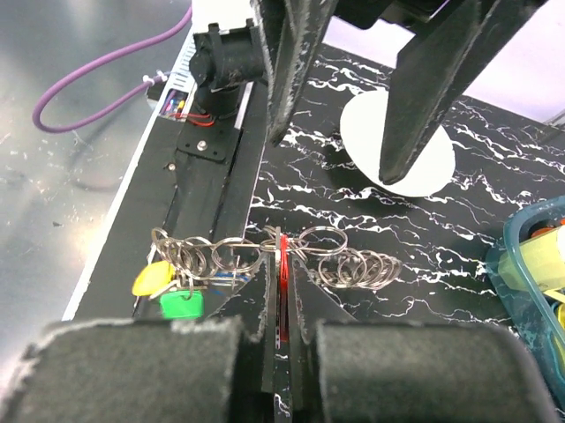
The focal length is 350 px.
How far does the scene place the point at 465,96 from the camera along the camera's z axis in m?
0.733

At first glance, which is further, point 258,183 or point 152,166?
point 258,183

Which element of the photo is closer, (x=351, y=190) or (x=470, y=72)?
(x=470, y=72)

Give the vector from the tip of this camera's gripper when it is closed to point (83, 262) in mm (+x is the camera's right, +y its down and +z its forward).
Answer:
(-235, 35, 251)

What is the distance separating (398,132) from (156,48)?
0.541 metres

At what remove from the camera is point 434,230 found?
559 millimetres

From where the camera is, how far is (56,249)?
39.7 cm

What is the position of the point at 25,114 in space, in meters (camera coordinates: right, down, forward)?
(-0.347, -0.135, 0.455)

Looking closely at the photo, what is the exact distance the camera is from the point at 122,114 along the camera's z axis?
49.4 centimetres

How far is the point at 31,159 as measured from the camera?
43.3 cm

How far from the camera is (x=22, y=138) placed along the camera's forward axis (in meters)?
0.440

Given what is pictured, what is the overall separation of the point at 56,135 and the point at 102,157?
6.7 centimetres

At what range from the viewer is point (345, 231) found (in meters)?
0.513

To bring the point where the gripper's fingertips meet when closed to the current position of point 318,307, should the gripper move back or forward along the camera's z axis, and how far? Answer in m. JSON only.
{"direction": "back", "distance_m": 0.062}

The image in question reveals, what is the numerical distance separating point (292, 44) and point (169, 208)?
1.205ft

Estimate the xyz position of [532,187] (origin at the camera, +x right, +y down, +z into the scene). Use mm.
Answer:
(483, -55, 669)

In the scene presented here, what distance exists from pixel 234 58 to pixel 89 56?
0.264 meters

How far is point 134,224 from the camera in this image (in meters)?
0.431

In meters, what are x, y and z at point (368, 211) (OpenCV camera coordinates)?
(0.129, -0.007, 0.540)

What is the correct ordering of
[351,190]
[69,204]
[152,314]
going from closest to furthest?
[152,314], [69,204], [351,190]

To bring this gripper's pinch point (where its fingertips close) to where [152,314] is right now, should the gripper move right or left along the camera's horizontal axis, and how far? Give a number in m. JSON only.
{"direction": "left", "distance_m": 0.152}

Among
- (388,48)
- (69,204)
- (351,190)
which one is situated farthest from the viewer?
(388,48)

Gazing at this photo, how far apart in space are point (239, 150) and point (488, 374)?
0.516 m

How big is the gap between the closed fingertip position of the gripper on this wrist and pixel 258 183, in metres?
0.367

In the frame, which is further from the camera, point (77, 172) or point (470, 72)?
point (77, 172)

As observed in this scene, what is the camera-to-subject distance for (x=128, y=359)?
0.032 m

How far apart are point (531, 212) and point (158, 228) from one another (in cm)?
53.4
